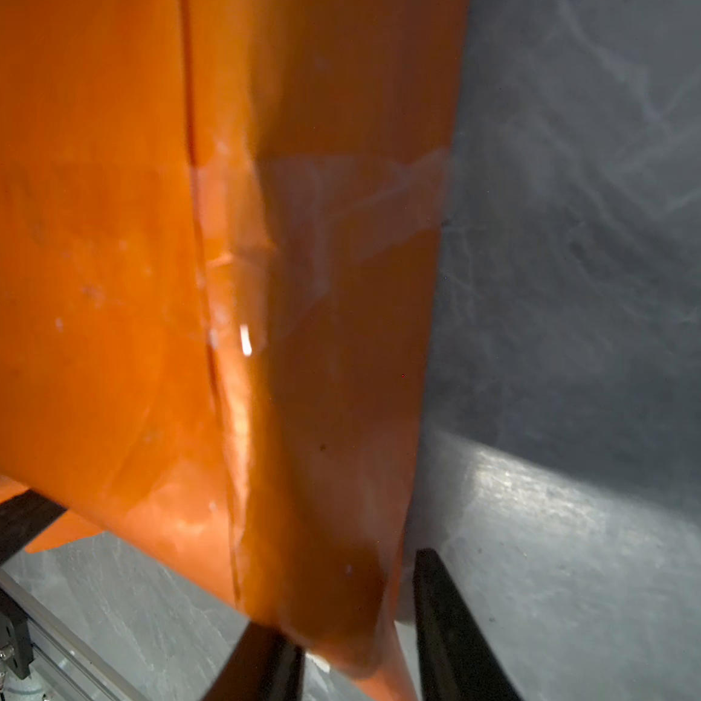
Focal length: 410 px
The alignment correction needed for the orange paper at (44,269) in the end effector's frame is 60 mm to the left and 65 mm up.
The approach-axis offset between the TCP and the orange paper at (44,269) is 11 mm.
